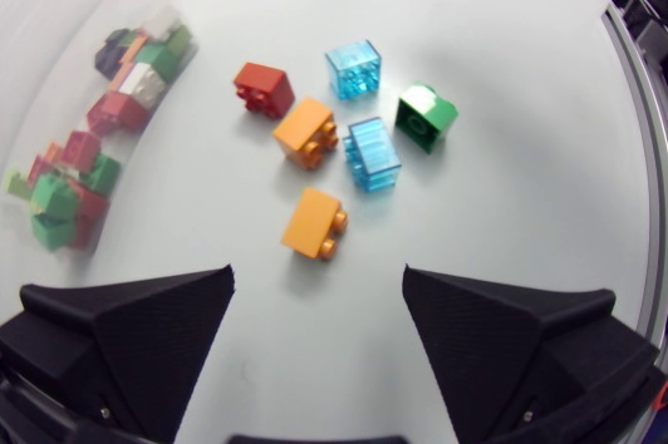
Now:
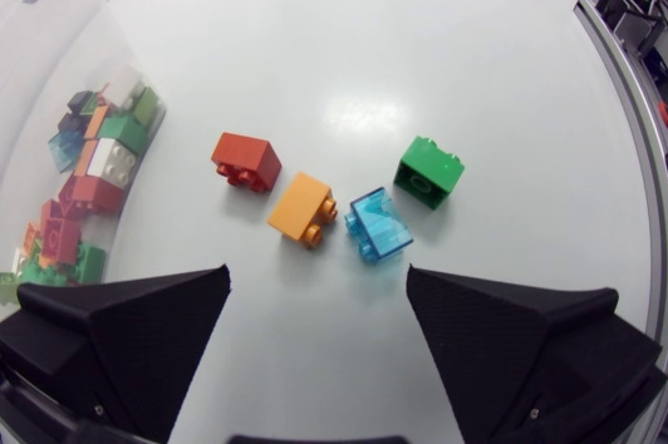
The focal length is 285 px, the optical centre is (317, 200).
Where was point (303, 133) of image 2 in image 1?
[318, 74]
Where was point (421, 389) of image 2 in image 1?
[395, 326]
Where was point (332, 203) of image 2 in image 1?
[332, 126]
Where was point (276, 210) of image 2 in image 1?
[281, 125]
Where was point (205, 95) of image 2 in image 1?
[235, 38]
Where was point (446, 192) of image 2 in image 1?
[439, 131]
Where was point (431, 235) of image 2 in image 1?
[423, 174]
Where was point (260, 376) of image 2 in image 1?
[243, 288]
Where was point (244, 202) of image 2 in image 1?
[256, 123]
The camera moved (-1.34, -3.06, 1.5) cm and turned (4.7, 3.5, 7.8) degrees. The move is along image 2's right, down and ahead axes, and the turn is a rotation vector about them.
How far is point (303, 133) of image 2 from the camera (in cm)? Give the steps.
Same point in image 1: (318, 74)
Lens distortion: too large to triangulate
Estimated depth: about 18.9 cm
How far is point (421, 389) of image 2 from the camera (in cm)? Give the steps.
Same point in image 1: (395, 326)
Lens distortion: too large to triangulate
Estimated depth: about 13.0 cm
